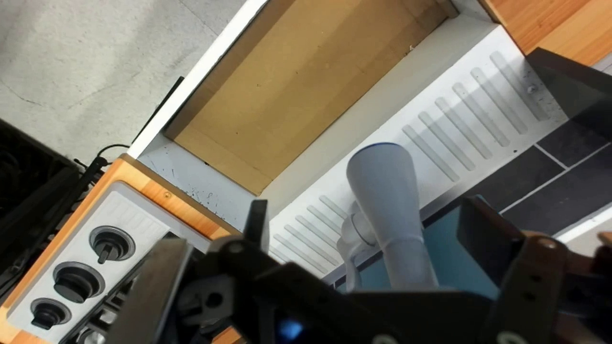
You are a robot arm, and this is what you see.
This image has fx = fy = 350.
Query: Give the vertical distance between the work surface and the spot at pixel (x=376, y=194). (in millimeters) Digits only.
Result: 51
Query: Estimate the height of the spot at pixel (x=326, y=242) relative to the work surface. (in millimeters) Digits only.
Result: 0
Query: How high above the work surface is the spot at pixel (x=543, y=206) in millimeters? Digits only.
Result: 71
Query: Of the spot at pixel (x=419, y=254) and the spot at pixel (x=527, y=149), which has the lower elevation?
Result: spot at pixel (x=527, y=149)
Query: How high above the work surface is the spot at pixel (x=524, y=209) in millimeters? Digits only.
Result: 62
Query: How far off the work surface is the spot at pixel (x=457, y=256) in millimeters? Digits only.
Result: 102
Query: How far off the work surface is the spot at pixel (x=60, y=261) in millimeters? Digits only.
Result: 21
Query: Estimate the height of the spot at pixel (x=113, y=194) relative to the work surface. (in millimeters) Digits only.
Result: 15
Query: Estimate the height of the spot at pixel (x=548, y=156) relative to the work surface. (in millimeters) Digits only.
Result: 26
